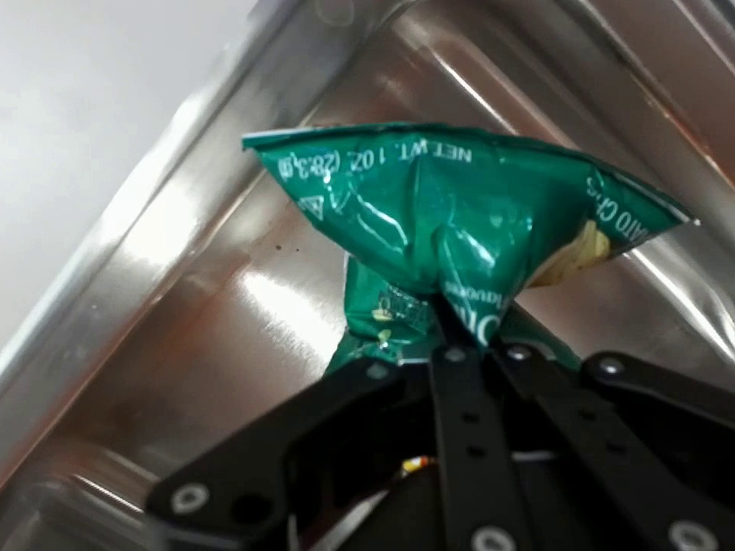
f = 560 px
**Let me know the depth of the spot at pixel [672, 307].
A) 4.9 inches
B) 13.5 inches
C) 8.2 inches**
B)

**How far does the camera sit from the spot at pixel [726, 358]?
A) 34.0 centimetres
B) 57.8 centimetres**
A)

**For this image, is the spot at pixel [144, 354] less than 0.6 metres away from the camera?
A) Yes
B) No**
A)

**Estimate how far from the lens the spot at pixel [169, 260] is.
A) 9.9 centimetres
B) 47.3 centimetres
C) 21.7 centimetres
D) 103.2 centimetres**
C)

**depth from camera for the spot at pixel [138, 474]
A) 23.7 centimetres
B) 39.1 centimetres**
B)

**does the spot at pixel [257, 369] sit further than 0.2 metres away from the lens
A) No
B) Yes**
B)

